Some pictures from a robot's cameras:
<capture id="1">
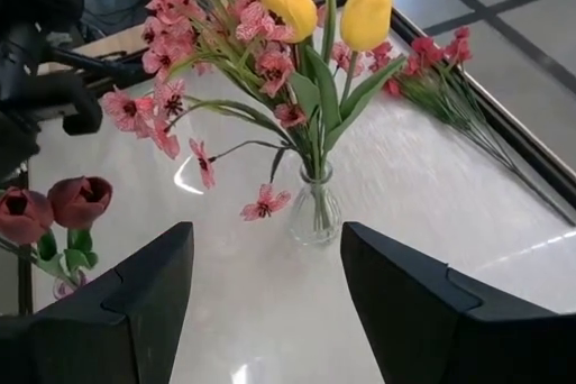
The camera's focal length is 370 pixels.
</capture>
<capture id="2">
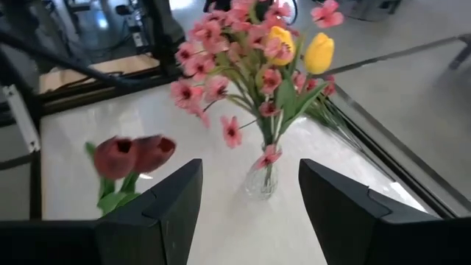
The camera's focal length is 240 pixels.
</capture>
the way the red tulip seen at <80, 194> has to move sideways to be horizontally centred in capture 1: right.
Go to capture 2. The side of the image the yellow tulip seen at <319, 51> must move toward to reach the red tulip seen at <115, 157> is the left.
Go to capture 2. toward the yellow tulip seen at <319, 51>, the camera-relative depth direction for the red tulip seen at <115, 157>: farther
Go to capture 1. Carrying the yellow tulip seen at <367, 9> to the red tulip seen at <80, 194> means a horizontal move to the left in the frame.
